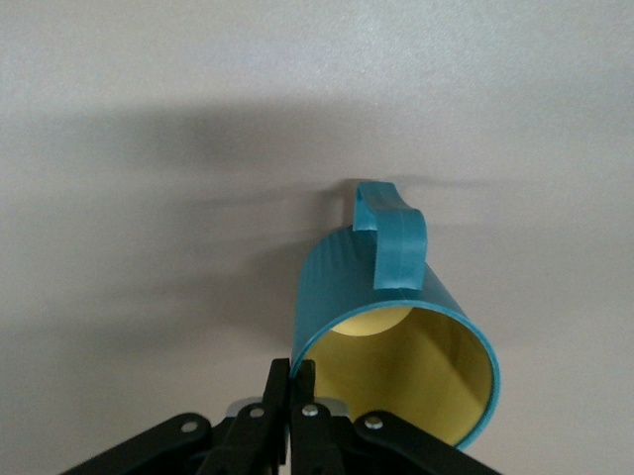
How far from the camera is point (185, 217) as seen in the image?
0.703 feet

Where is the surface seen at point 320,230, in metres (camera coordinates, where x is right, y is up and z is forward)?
(0.001, 0.005, 0.216)

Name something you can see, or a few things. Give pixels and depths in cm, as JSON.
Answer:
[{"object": "cup", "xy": [381, 298], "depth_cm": 12.7}]

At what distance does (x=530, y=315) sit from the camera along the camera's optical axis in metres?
0.23

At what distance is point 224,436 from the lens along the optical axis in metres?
0.11

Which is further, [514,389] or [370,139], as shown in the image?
[514,389]

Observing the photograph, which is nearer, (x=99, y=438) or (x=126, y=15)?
(x=126, y=15)

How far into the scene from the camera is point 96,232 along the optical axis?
218mm

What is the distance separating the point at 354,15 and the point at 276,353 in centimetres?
19.7

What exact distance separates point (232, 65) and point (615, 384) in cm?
30.9

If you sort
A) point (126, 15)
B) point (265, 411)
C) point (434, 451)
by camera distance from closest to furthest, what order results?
1. point (434, 451)
2. point (265, 411)
3. point (126, 15)

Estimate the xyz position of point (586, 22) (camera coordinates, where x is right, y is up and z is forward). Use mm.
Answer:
(125, 101, 177)

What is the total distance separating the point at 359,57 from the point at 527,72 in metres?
0.08

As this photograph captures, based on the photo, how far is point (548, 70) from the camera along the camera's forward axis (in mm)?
185

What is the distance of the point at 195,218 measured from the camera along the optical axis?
8.44 inches

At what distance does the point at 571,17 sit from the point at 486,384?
171 millimetres

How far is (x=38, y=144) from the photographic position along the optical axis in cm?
20.1

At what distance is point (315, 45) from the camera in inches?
7.18
